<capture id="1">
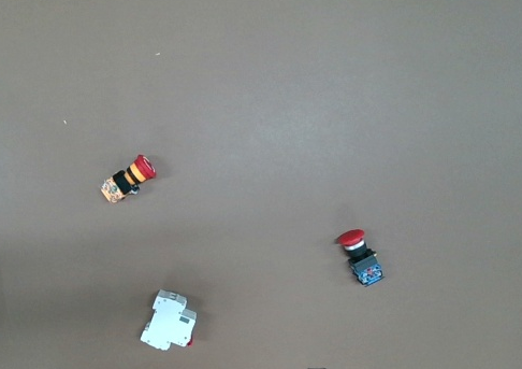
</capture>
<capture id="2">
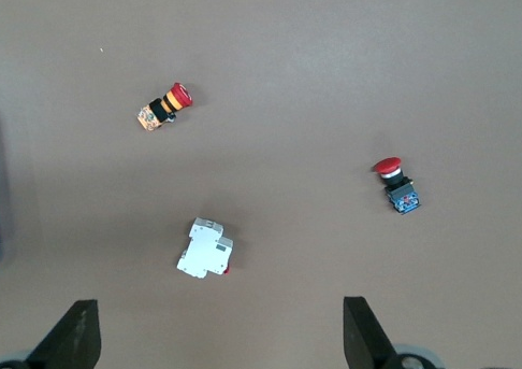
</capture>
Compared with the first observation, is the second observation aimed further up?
no
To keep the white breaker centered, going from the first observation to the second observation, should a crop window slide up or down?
up
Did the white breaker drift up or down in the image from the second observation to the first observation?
down
